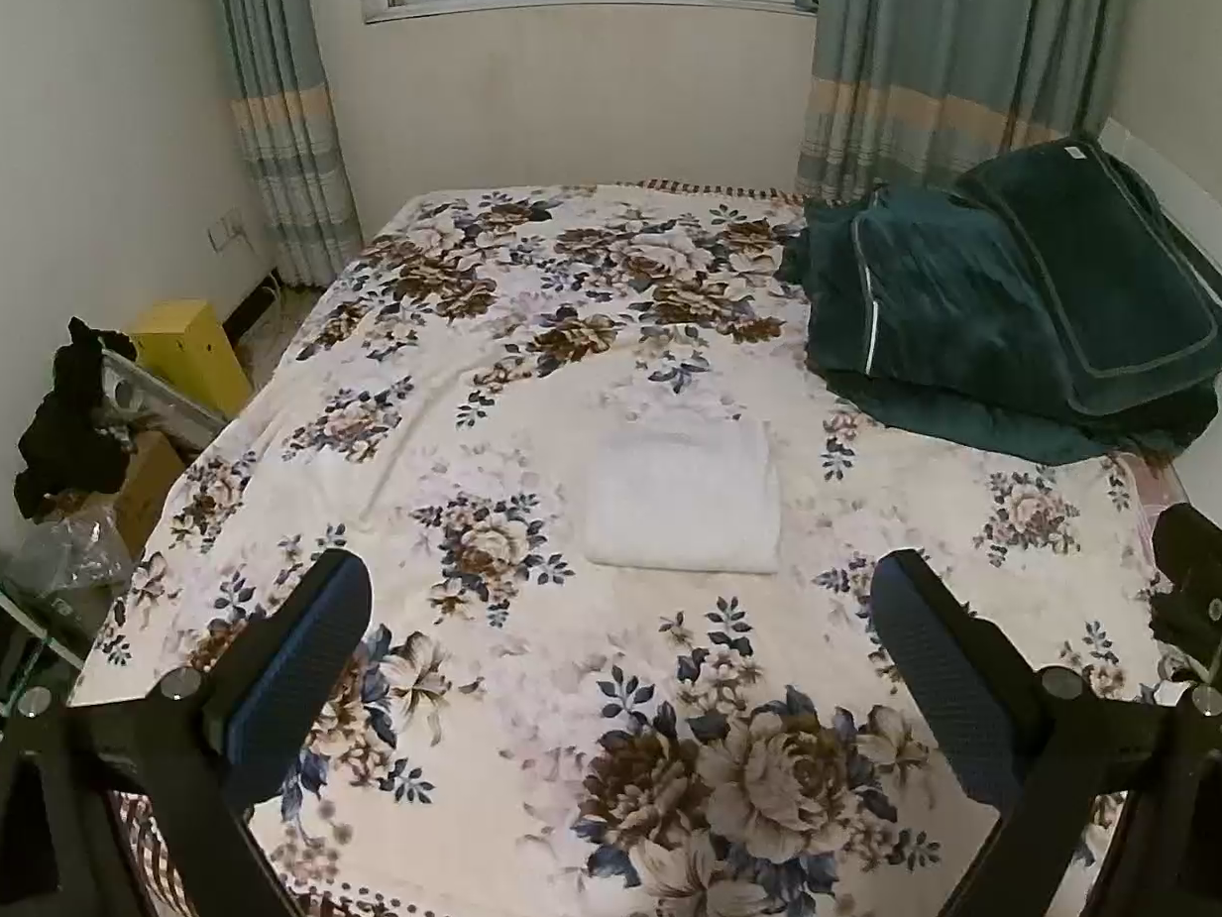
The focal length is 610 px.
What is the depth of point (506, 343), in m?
1.13
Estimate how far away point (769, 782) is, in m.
0.55
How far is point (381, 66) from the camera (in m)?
1.66
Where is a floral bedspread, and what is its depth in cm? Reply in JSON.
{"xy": [625, 777], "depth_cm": 56.7}
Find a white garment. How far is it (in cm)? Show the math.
Position in the image: (681, 491)
Opposite edges: (584, 487), (779, 495)
Apparent size = √((779 − 584)² + (495 − 487)²) = 195 px
True size ≈ 28.0 cm
Distance from the camera = focal length × true size / apparent size = 610 × 28.0 / 195 = 87.6 cm
